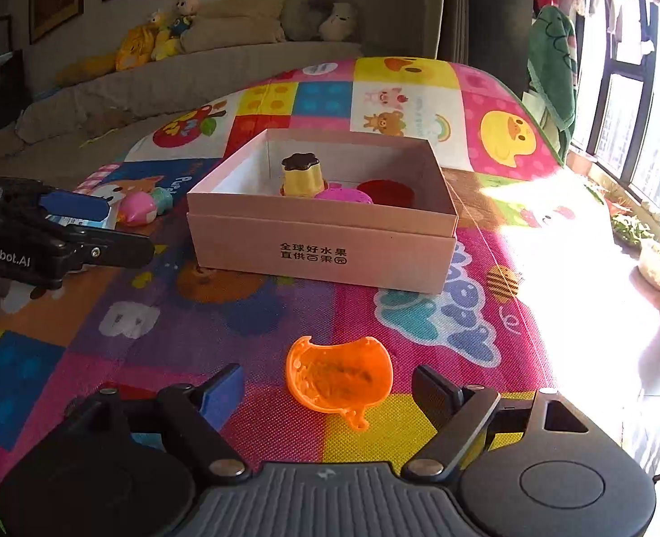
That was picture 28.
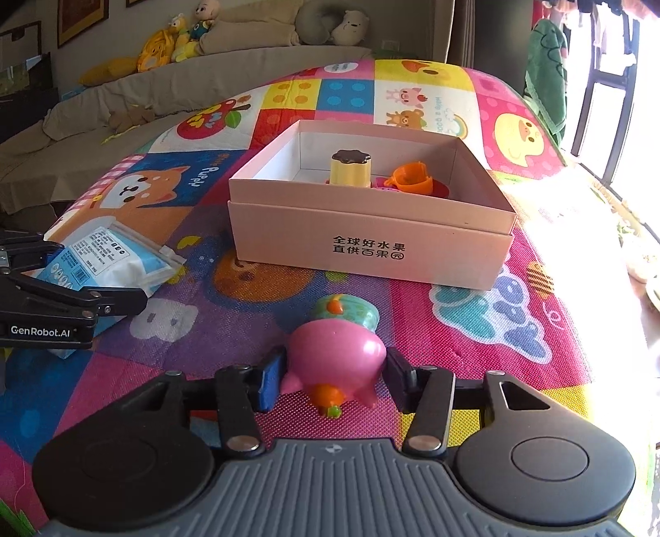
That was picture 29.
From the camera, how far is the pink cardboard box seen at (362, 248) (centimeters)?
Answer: Approx. 20.8cm
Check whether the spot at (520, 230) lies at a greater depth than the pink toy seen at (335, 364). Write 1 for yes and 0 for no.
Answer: 1
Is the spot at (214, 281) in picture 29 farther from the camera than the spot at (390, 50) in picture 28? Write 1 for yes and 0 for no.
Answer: 0
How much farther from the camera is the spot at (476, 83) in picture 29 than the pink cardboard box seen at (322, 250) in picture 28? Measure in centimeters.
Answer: 24.4cm
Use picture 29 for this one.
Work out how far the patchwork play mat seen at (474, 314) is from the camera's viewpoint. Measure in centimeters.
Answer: Approx. 20.1cm
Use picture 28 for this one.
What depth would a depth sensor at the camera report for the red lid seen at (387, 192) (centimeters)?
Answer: Approx. 36.0cm
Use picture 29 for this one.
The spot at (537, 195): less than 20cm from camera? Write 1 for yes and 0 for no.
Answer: 0
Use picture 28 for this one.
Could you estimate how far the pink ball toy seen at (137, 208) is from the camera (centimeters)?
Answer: Approx. 31.2cm
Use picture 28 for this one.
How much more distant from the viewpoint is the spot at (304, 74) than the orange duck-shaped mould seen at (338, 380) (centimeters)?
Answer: Approx. 42.6cm
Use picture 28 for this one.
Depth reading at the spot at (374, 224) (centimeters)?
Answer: Approx. 22.5cm
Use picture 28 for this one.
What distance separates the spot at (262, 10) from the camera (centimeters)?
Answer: Approx. 107.9cm
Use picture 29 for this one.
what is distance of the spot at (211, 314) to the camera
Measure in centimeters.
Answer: Approx. 19.3cm
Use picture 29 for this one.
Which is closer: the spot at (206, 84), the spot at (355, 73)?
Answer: The spot at (355, 73)
